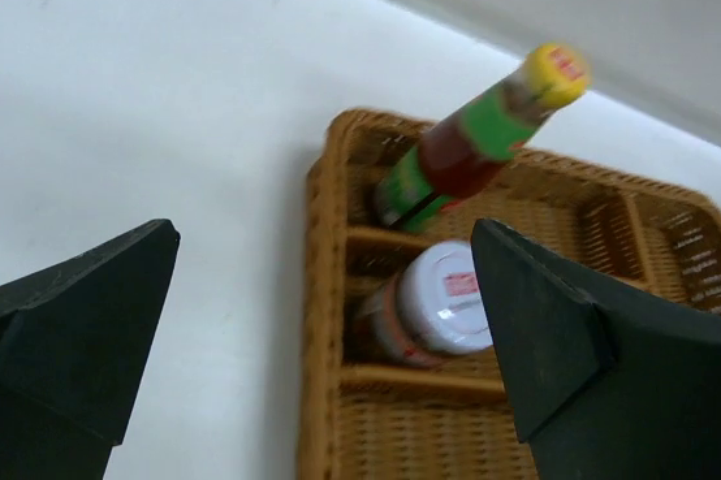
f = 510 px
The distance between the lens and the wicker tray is 32 centimetres.
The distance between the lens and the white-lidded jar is 27 centimetres.
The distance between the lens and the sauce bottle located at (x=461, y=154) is 30 centimetres.
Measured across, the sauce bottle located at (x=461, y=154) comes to 4 centimetres.
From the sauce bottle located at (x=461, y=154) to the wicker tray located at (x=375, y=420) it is 18 centimetres.
